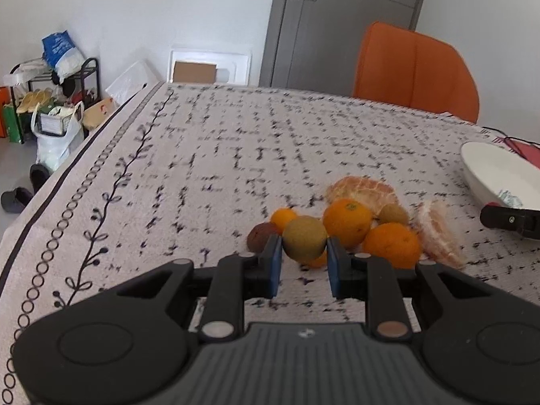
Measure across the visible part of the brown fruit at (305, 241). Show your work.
Actual size ≈ 2.2 cm
Endpoints: (293, 218), (315, 259)
Size in pixels = √((315 − 293)² + (259 − 218)²) = 47 px
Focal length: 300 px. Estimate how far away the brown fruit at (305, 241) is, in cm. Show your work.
Depth = focal length × actual size / size in pixels = 300 × 2.2 / 47 = 14.0 cm
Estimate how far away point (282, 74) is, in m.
1.629
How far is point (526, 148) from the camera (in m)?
0.578
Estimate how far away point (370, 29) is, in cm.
72.2
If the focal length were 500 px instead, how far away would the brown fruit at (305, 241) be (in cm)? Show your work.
Depth = focal length × actual size / size in pixels = 500 × 2.2 / 47 = 23.4 cm
